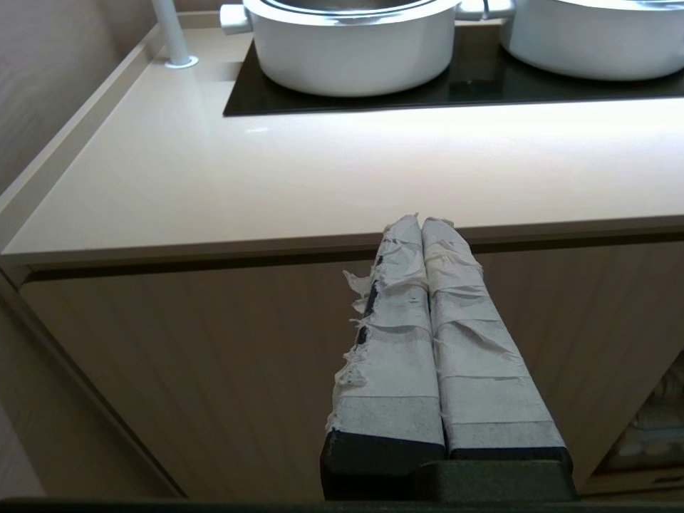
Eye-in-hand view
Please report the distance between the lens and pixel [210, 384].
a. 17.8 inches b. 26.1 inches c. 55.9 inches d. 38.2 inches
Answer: b.
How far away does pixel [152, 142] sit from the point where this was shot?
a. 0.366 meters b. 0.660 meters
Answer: b.
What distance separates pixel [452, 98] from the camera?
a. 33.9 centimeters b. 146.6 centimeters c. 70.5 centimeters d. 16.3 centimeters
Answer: c.
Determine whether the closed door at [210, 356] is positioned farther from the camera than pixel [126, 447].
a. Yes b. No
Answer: b.
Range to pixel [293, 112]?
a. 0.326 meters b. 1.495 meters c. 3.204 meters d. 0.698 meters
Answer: d.
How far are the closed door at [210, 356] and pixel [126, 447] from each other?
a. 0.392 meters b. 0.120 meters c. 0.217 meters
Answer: a.
